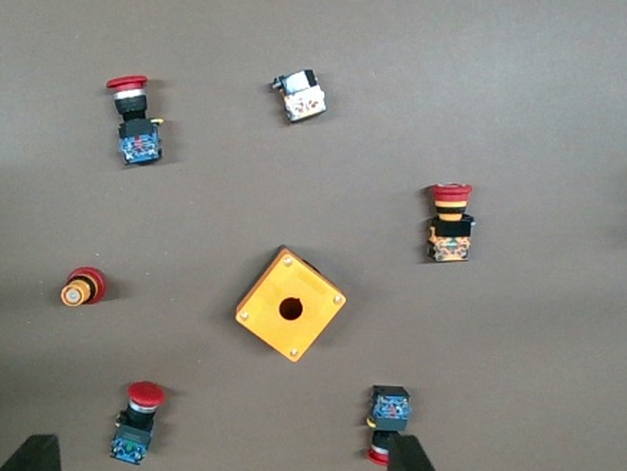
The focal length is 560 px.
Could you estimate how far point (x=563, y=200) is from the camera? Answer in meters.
Around 0.592 m
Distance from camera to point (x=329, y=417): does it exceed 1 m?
Nope
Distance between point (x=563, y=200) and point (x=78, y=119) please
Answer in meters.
Around 0.493 m
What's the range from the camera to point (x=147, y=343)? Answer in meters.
Around 0.560 m
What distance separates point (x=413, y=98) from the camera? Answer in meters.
Around 0.561 m
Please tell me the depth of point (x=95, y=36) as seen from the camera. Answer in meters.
Around 0.519 m
